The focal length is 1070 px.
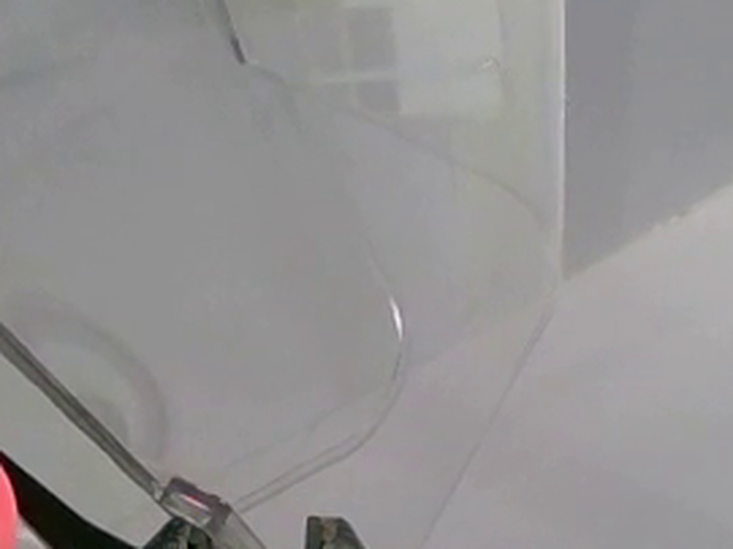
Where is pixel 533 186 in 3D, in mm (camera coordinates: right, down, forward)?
(99, -51, 661)

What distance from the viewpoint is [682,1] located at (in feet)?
1.993

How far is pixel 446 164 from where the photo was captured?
23.33 inches

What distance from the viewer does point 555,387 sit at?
2.574ft

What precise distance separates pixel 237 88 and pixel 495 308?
0.355 m

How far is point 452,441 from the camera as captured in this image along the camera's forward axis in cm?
78.0

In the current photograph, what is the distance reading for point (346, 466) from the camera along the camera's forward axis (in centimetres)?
78.5

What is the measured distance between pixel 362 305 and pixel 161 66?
0.847 ft

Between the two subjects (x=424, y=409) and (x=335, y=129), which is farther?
(x=424, y=409)

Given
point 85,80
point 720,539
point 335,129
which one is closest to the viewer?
point 85,80

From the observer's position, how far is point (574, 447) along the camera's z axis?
763 mm

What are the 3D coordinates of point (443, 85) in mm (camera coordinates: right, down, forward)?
(37, -90, 538)

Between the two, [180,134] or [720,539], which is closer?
[180,134]

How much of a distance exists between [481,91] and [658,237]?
1.021 ft

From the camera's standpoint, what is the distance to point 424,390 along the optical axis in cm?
80.0

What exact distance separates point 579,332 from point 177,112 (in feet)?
1.455

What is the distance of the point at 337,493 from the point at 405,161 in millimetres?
306

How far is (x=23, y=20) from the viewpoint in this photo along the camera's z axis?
363 millimetres

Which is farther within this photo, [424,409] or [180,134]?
[424,409]

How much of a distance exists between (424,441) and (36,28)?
19.23 inches

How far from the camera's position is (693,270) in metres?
0.806

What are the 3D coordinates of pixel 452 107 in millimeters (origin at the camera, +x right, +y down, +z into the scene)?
(42, -82, 556)

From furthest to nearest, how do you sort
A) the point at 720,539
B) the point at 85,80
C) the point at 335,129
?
the point at 720,539 > the point at 335,129 > the point at 85,80
